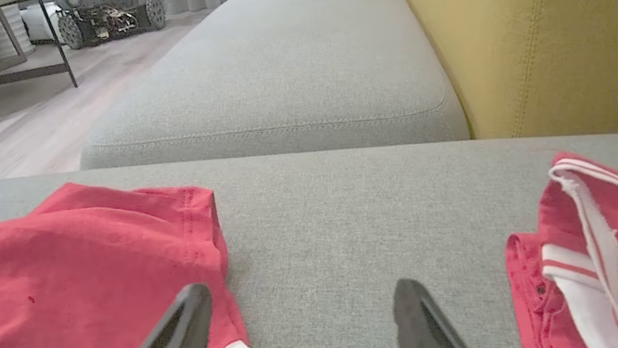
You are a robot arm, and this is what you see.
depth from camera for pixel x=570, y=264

It's about 8.4 inches away.

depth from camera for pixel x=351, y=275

It's about 10.5 inches away.

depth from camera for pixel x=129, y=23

It's about 127.5 inches away.

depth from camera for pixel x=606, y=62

It's about 19.7 inches away.

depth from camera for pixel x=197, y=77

It's about 29.7 inches away.

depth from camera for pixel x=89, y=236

It's about 8.6 inches away.

